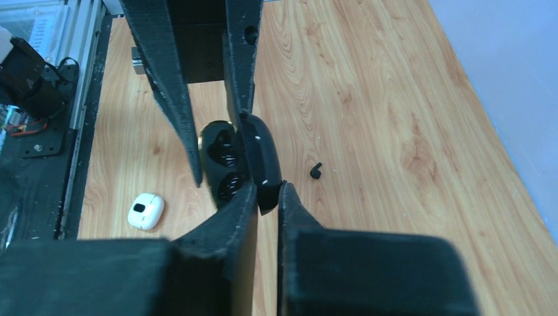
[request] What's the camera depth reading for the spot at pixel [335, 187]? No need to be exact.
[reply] 452 millimeters
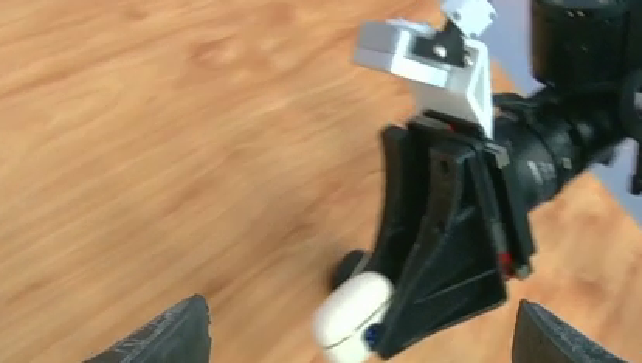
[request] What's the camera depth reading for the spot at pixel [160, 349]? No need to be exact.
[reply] 111 millimeters
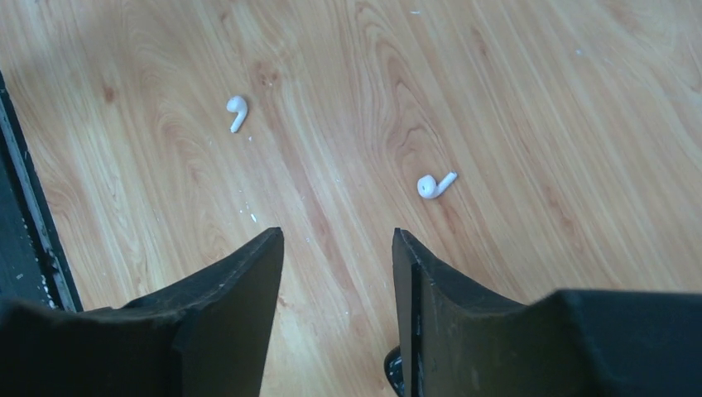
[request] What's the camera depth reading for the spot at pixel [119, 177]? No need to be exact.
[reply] 348 millimeters
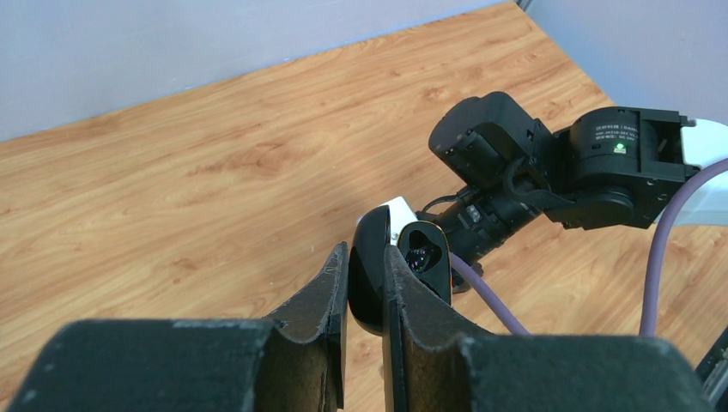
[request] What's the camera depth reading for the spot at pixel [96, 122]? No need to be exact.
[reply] 472 millimeters
